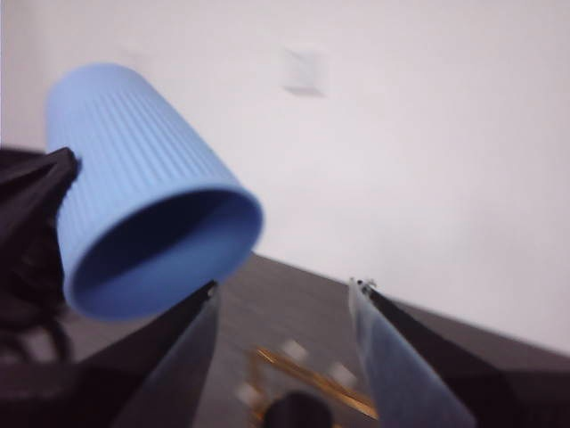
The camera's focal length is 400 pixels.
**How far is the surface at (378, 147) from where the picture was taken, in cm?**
80.0 cm

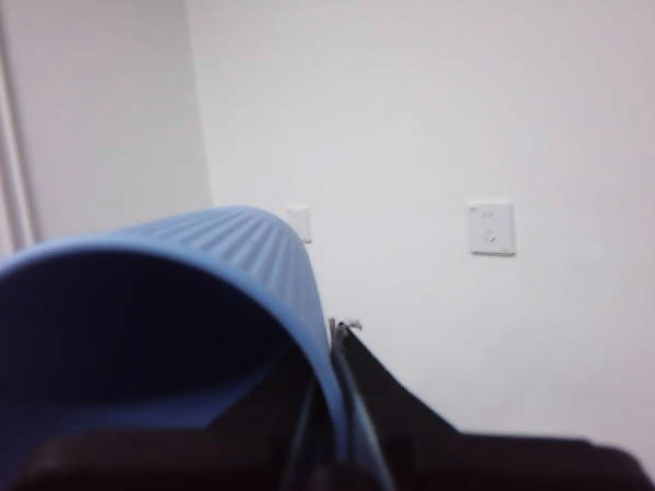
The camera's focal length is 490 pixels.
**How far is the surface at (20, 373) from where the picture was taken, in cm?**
12.1 cm

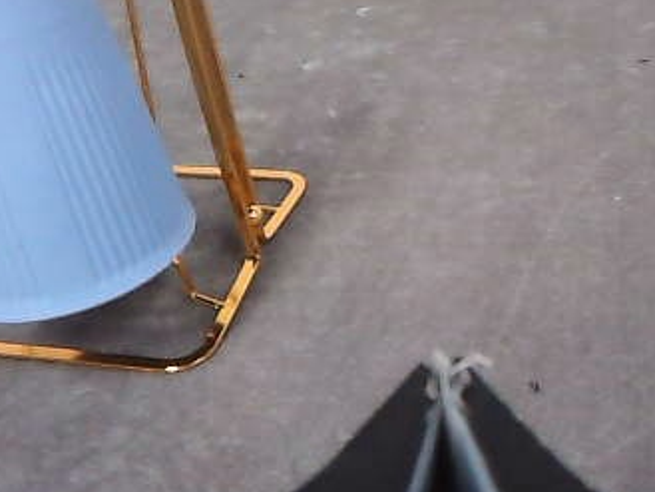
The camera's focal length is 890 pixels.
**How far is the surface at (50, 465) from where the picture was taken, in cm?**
29.4 cm

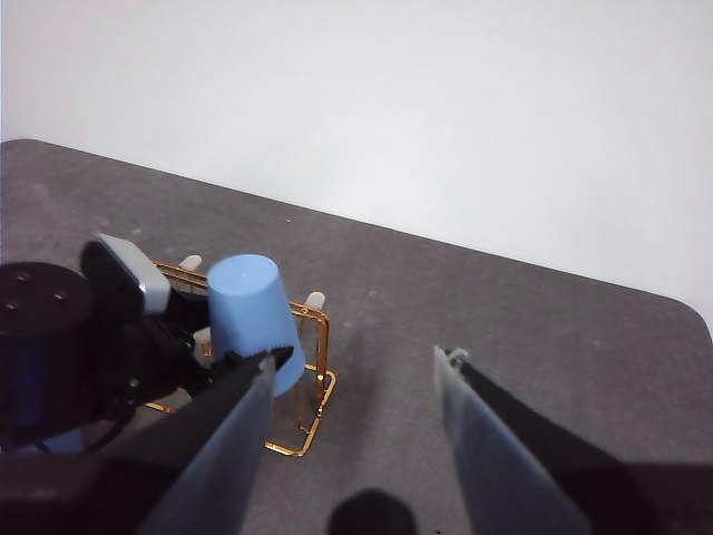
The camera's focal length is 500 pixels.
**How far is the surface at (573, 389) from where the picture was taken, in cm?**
69.4 cm

